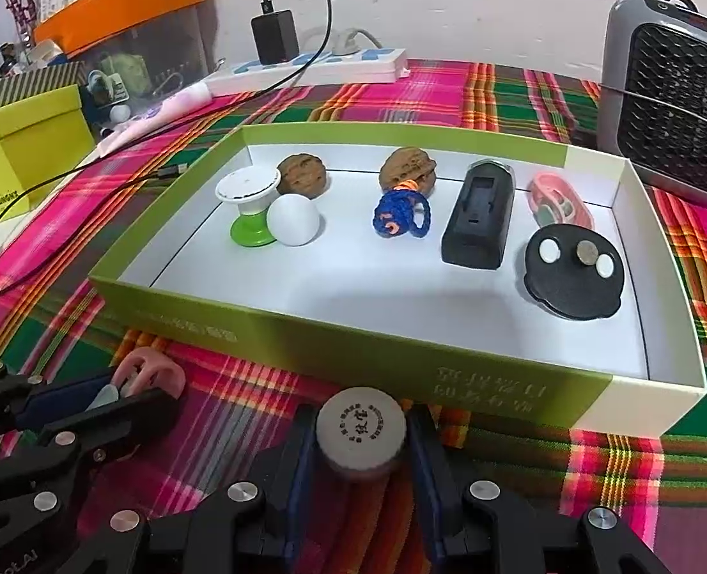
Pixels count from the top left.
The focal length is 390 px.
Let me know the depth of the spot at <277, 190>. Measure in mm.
That's 213 millimetres.
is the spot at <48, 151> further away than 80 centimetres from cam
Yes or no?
No.
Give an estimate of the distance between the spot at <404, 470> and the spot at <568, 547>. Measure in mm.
Roughly 63 millimetres in a straight line.
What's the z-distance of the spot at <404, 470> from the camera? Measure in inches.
4.5 inches or so.
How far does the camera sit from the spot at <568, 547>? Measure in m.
Roughly 0.057 metres.
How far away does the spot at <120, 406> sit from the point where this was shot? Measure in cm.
That's 11.0 centimetres.
